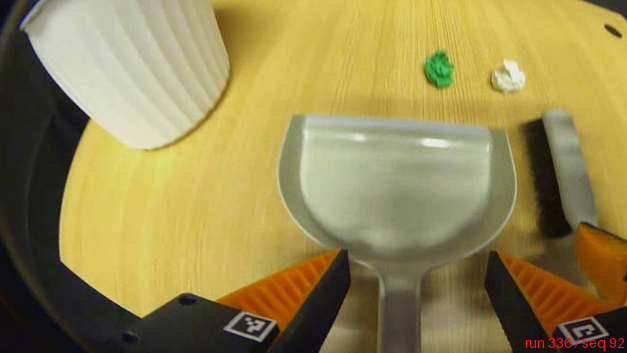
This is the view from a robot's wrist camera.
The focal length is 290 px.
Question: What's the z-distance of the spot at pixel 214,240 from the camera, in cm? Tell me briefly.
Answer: 19.1 cm, roughly.

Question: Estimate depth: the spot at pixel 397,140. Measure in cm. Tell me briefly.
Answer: The camera is 18.6 cm from the spot at pixel 397,140.

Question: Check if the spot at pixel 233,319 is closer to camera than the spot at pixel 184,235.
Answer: Yep

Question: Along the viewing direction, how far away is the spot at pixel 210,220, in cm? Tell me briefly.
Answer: 19.8 cm, roughly.

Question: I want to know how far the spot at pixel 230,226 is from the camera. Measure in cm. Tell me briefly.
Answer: Maybe 19.3 cm.

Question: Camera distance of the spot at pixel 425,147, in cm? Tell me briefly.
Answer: Its depth is about 18.2 cm.

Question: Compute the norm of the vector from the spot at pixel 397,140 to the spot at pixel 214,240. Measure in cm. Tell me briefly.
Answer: 15.1 cm

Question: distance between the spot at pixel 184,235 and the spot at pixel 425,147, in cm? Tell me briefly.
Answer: That's roughly 19.1 cm.

